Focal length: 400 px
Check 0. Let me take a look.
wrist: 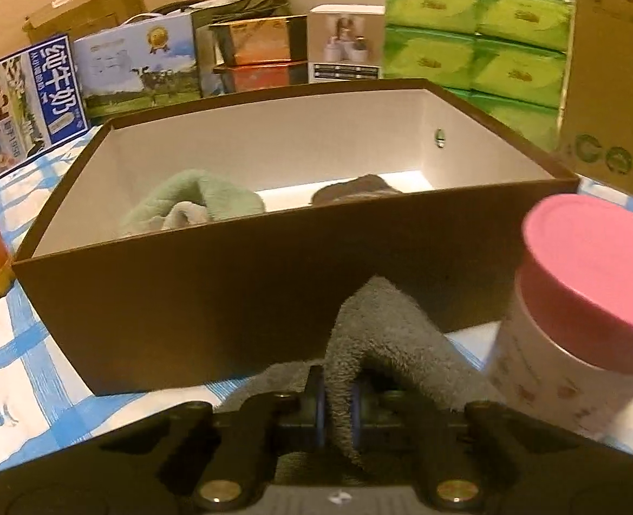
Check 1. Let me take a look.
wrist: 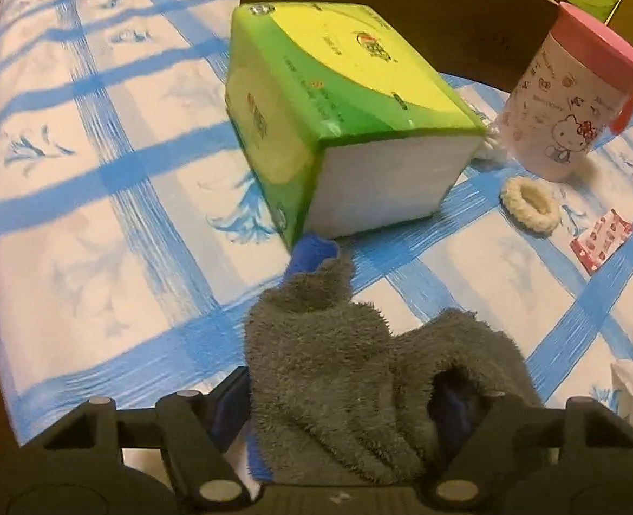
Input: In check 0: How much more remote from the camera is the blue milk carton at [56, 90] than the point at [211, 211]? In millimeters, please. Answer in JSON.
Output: {"value_mm": 301}
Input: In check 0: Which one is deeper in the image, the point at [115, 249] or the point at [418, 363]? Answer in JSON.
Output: {"value": "point at [115, 249]"}
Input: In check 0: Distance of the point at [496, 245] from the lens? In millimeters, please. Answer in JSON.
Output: {"value_mm": 227}
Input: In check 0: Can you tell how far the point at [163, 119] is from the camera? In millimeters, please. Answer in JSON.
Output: {"value_mm": 369}
